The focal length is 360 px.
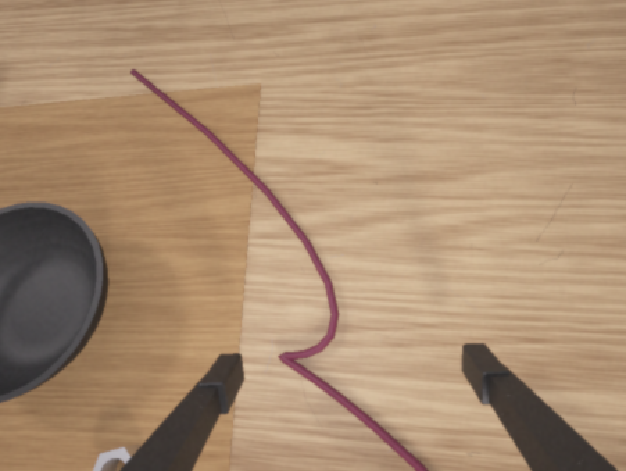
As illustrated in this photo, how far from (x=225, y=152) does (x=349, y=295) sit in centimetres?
10.9

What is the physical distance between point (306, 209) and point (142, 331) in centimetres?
10.4

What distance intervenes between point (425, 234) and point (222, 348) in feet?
0.37

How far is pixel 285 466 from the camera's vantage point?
150 millimetres

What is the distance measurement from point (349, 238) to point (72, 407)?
0.517 feet

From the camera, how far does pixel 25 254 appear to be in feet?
0.69

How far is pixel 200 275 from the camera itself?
19.2 centimetres

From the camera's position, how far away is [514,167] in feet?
0.61

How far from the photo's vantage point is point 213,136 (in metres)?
0.22

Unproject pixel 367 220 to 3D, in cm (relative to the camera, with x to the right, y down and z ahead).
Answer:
(2.8, -0.7, 18.8)

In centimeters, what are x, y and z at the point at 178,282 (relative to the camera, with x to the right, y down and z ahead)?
(-6.9, 2.5, 19.3)

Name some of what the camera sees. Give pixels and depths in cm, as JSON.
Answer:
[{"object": "bowl", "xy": [7, 304], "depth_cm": 20.2}]

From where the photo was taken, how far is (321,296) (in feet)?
0.58

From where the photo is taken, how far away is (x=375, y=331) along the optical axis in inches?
6.50

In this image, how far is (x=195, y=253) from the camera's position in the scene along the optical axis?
0.650ft
